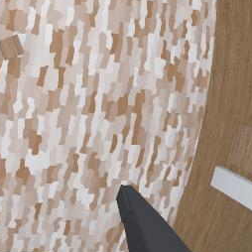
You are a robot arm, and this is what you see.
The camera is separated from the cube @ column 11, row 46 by 307 mm.
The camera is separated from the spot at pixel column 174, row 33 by 424 mm.
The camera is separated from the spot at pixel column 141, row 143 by 436 mm.
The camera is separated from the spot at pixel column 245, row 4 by 1459 mm.
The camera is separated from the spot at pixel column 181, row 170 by 480 mm.
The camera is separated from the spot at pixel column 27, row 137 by 362 mm.
